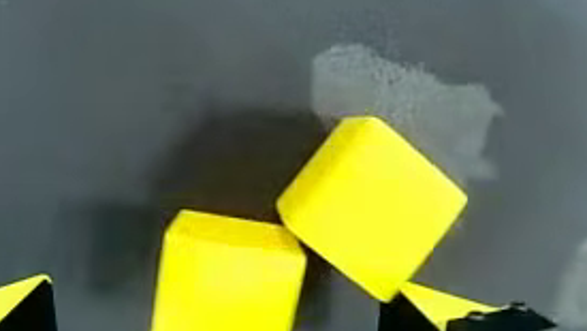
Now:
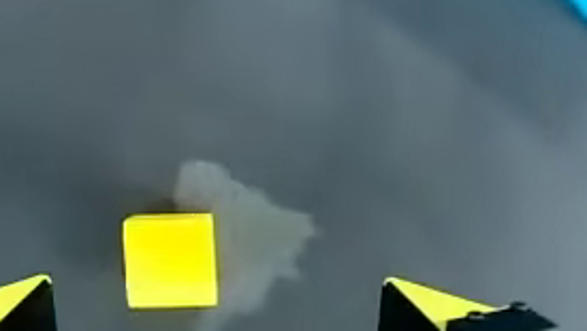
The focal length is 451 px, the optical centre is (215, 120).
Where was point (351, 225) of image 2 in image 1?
[529, 88]
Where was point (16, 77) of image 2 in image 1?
[35, 4]
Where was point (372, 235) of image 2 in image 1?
[552, 96]
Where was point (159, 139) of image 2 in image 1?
[266, 28]
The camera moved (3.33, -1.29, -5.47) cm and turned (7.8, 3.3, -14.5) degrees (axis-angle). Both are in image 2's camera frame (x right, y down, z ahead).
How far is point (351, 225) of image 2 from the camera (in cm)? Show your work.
Match in image 1: (529, 88)
Lens distortion: too large to triangulate
Estimated depth ≈ 17.5 cm
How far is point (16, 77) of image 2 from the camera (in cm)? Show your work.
Match in image 1: (35, 4)
Lens distortion: too large to triangulate
Estimated depth ≈ 18.2 cm
